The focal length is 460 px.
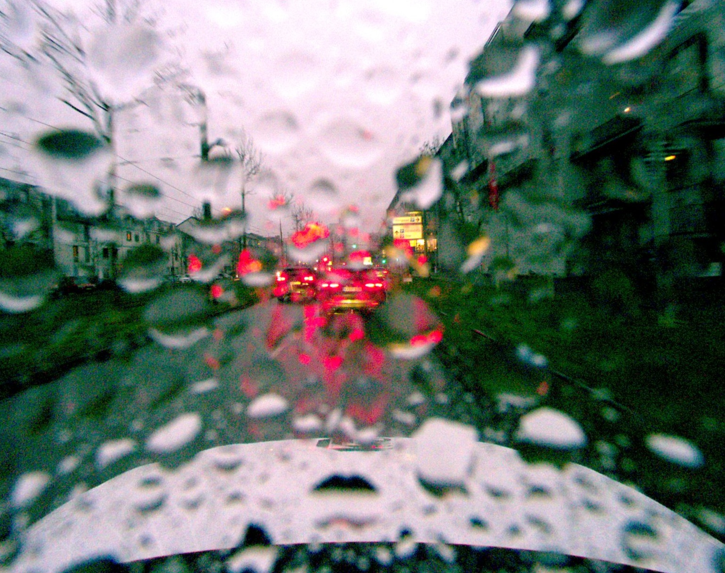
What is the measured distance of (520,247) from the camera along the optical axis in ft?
134

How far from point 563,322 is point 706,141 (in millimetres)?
15076

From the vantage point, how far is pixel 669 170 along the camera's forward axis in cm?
2113

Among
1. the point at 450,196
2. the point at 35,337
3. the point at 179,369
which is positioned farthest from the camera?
the point at 450,196

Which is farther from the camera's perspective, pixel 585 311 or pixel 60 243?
pixel 60 243

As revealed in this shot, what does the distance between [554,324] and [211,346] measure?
713cm

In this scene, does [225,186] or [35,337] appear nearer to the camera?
[35,337]

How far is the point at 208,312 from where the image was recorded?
14166 mm

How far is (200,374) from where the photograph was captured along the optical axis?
6.66 metres

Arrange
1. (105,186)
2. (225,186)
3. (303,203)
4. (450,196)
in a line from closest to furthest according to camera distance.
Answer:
(105,186), (225,186), (450,196), (303,203)

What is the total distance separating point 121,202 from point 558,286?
20.4 meters

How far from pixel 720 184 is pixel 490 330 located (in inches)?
847

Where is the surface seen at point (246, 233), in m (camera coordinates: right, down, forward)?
(-6.20, -2.80, 24.00)

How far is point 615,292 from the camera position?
60.2 ft

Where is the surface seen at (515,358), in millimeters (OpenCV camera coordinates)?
(2151, 993, 6603)

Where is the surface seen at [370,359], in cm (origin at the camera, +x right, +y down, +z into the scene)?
(19, 183, 1181)

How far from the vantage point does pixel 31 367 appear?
647cm

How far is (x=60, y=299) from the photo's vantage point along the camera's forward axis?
87.0 ft

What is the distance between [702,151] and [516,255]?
74.0ft

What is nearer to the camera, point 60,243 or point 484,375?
point 484,375

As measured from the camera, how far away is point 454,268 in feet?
102

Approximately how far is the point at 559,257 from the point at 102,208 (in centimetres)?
3034

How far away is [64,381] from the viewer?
6498 millimetres
